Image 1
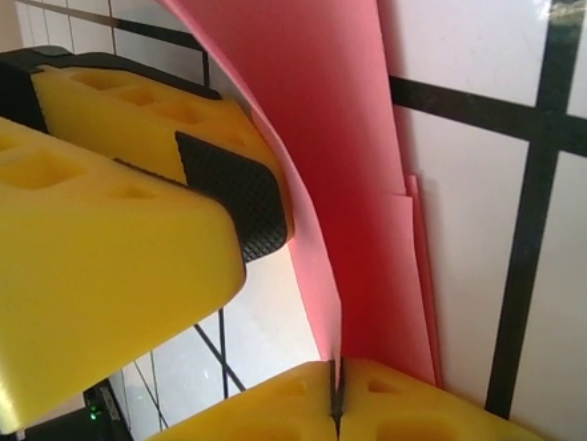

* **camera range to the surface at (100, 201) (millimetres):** 72
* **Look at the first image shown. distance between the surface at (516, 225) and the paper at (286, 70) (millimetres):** 41
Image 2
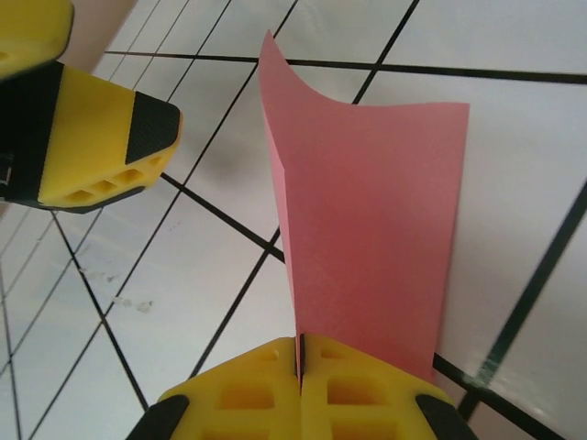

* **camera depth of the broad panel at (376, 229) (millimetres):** 133
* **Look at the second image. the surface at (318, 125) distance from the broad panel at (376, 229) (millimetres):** 60
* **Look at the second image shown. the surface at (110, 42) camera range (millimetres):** 534
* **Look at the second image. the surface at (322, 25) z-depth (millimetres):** 213
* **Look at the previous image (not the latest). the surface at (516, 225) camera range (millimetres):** 62
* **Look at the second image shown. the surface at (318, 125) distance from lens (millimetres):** 165
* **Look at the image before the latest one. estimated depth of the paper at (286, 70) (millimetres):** 81
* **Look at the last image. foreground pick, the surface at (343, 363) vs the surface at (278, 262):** surface at (343, 363)
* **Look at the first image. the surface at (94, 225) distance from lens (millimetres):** 71
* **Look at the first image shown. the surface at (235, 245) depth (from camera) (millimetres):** 80
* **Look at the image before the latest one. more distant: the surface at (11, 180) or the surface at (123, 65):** surface at (123, 65)
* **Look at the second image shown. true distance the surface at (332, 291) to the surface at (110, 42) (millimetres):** 577
